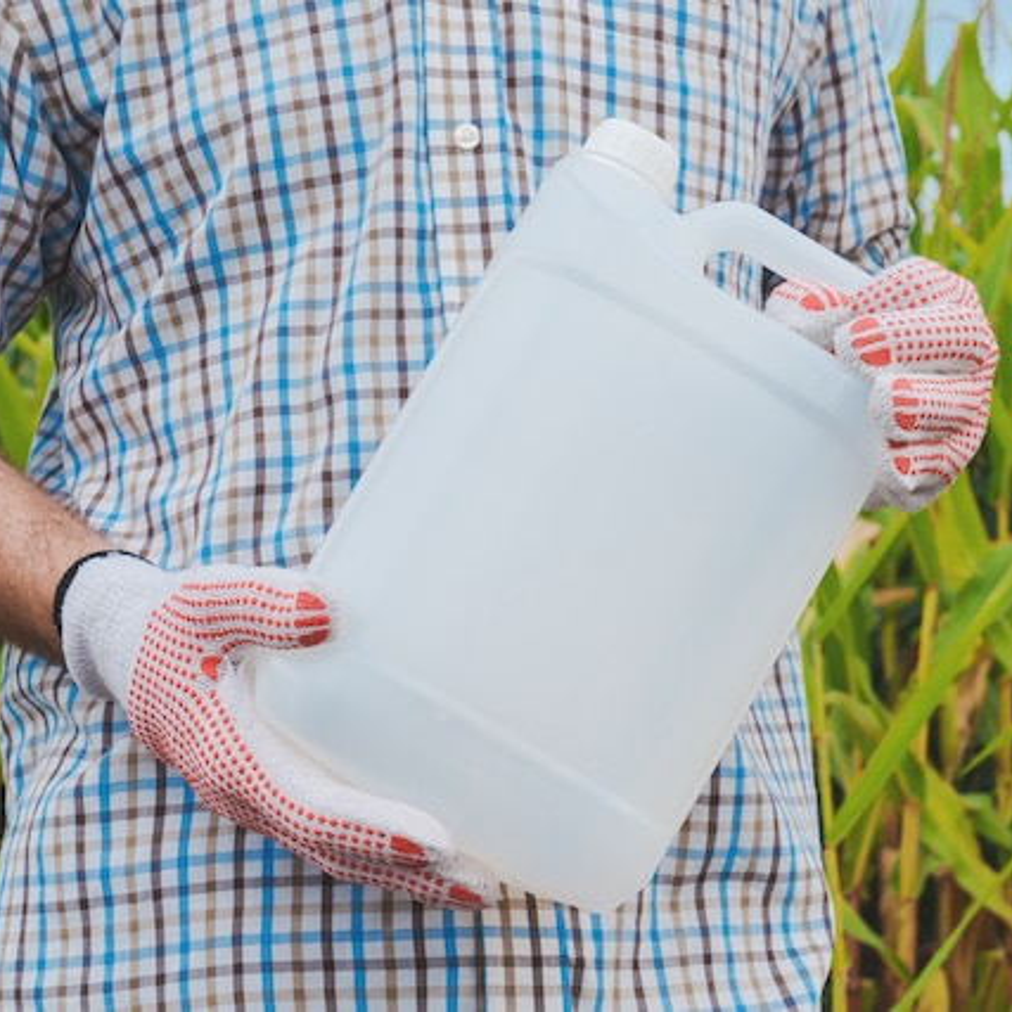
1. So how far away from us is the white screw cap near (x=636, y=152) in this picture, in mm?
Around 1146 millimeters
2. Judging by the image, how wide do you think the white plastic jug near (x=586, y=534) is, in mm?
Around 170 millimeters
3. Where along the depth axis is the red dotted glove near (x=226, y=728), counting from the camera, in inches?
Around 44.7 inches
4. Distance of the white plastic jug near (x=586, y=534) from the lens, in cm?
Around 110.8 centimeters
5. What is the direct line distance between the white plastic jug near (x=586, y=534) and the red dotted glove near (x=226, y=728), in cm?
Around 15.9 centimeters
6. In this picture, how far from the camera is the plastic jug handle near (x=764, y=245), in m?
Around 1.213 meters
